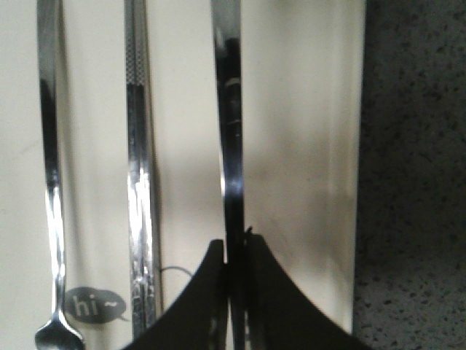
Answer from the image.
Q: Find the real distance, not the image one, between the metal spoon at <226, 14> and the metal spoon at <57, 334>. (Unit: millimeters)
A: approximately 147mm
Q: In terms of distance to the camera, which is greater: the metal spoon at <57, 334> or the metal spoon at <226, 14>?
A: the metal spoon at <57, 334>
